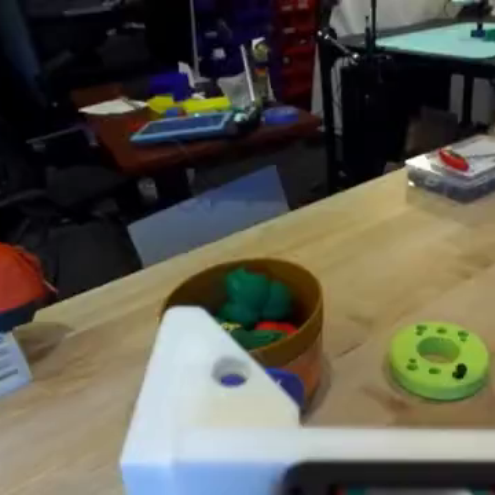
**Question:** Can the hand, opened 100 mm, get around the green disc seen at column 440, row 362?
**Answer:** yes

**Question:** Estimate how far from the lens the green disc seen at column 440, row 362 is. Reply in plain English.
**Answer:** The green disc seen at column 440, row 362 sits 46.5 cm from the camera.

